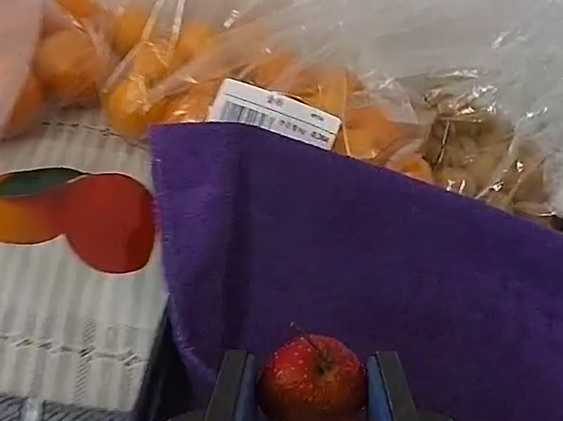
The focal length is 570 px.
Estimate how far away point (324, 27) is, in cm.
26.4
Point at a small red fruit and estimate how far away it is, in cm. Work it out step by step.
Pixel: (310, 388)
Edges: (270, 419), (353, 353)
Span in the image = √((353 − 270)² + (419 − 353)²) = 106 px
Physical span ≈ 2.2 cm
Distance = focal length × physical span ÷ span in the image = 570 × 2.2 ÷ 106 = 11.8 cm
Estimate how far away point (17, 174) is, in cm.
22.3
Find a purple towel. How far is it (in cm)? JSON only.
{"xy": [560, 355], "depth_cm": 24.8}
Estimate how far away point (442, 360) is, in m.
0.225
